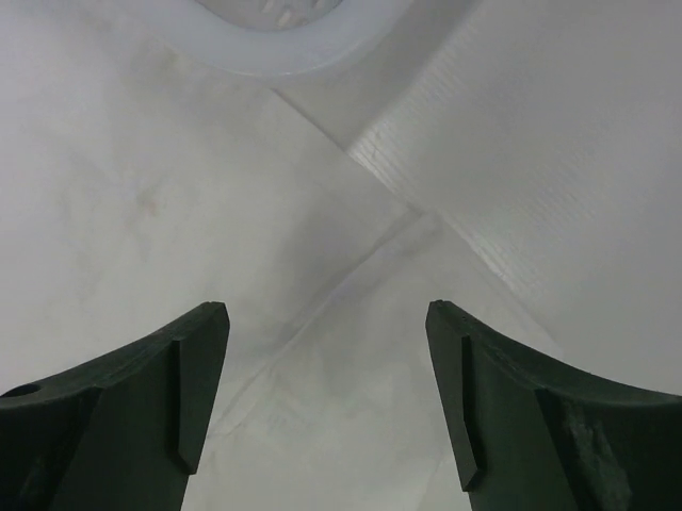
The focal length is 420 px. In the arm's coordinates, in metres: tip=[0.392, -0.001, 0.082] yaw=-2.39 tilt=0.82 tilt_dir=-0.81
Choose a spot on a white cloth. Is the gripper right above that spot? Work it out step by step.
White cloth: at (352, 415)
Where the gripper would land: (333, 290)
Gap right in the image ≈ 0.009 m
Gap up in the image ≈ -0.067 m
Image right, in the arm's axes = (cos(yaw), sin(yaw)) = (cos(-2.39), sin(-2.39)) = (-0.731, -0.683)
Image up, in the arm's axes = (-sin(yaw), cos(yaw)) = (0.683, -0.731)
Move = gap right * image right + gap up * image up = 0.009 * (-0.731, -0.683) + (-0.067) * (0.683, -0.731) = (-0.052, 0.043) m
Target = tip + move = (0.392, -0.001) + (-0.052, 0.043) = (0.340, 0.042) m
Distance to move = sqrt((-0.052)^2 + 0.043^2) = 0.067 m
Lined up (within 0.02 m)? 0.067 >= 0.02, so no
